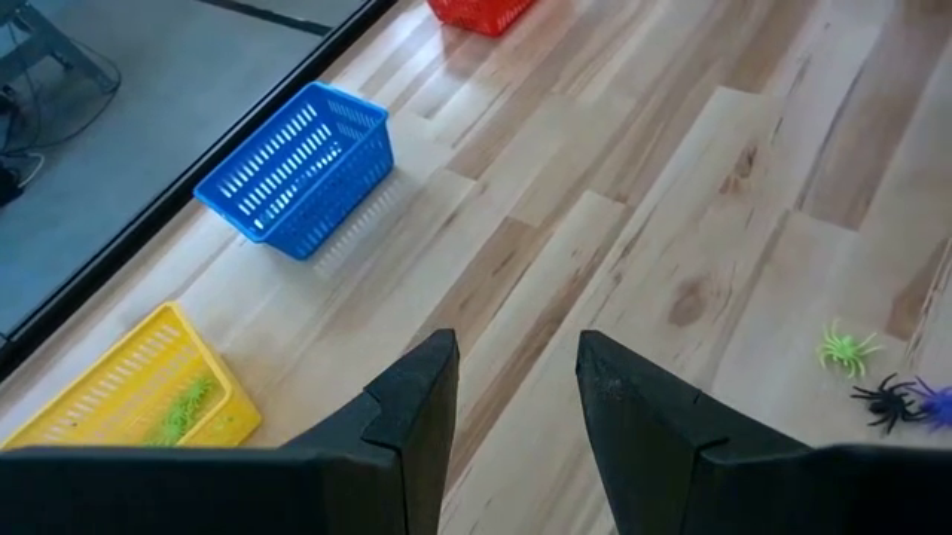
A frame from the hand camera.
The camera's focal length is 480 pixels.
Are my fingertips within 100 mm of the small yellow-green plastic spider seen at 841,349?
No
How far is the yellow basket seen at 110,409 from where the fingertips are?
About 386 mm
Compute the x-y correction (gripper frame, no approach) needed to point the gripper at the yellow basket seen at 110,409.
286 mm left / 163 mm down
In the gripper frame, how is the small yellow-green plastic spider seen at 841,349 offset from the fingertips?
200 mm right / 82 mm down / 149 mm forward
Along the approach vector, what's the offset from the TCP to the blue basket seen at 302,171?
About 385 mm
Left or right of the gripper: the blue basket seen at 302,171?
Left
